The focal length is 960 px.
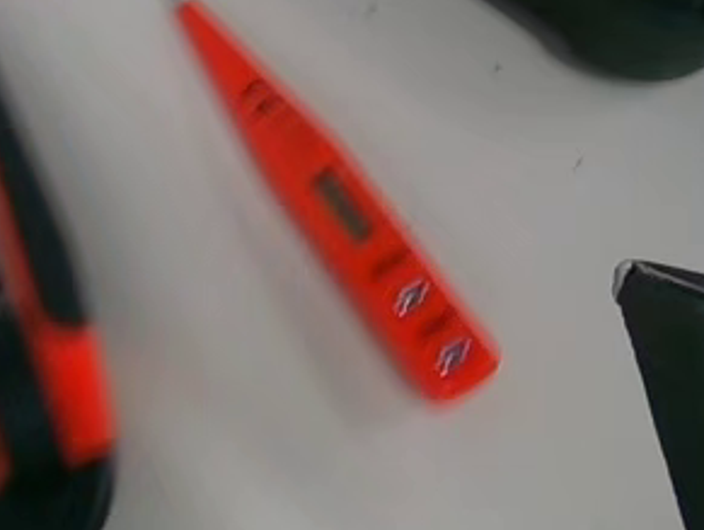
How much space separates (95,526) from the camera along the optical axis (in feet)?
0.562

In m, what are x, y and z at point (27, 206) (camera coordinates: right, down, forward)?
(-0.061, -0.011, 0.176)

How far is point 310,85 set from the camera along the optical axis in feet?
0.700

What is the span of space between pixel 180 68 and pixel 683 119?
0.389 feet

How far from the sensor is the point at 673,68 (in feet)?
0.743

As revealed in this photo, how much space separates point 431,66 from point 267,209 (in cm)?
5.3

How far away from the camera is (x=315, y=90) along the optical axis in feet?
0.700

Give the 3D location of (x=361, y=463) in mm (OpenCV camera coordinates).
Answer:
(1, 40, 195)

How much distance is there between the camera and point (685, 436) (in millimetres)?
96

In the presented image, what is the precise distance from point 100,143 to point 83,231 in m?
0.020

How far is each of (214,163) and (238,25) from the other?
3.3 cm

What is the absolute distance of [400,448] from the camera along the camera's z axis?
0.647ft

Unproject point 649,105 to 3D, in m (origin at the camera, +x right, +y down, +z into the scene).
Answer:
(0.069, -0.038, 0.234)

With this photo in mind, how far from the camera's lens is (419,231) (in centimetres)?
21.1

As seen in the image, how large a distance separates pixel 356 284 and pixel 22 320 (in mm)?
66

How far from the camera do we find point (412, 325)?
0.192m

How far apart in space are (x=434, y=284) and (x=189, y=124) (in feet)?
0.203

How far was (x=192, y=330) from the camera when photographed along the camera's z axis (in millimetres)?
193
